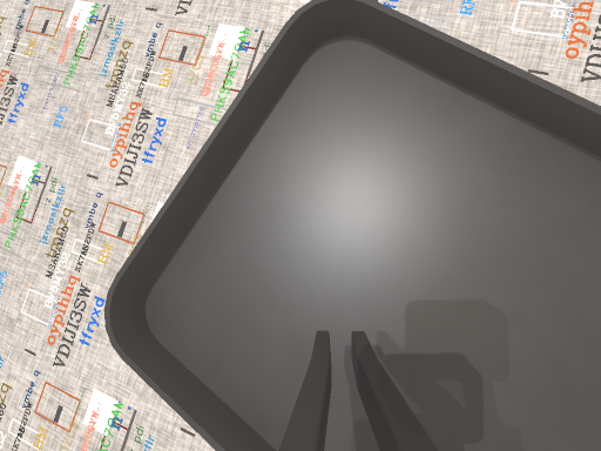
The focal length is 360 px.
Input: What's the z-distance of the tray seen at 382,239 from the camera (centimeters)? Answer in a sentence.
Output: From the lens, the tray seen at 382,239 is about 23.4 cm away.
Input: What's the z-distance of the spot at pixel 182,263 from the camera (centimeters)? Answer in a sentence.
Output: From the lens, the spot at pixel 182,263 is about 26.4 cm away.
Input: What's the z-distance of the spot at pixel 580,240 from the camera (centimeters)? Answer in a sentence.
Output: From the lens, the spot at pixel 580,240 is about 20.8 cm away.
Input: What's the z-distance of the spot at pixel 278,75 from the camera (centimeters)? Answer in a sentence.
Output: From the lens, the spot at pixel 278,75 is about 25.0 cm away.
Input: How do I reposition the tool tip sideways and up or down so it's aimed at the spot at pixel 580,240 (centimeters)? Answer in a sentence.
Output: The sideways and vertical offset from the gripper's axis to the spot at pixel 580,240 is 14.3 cm right and 3.6 cm up.
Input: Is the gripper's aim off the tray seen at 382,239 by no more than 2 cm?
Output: Nope
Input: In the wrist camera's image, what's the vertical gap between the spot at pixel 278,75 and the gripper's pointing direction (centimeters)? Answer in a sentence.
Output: In the gripper's frame, the spot at pixel 278,75 sits relative to its pointing line, up or down, at 14.1 cm up.
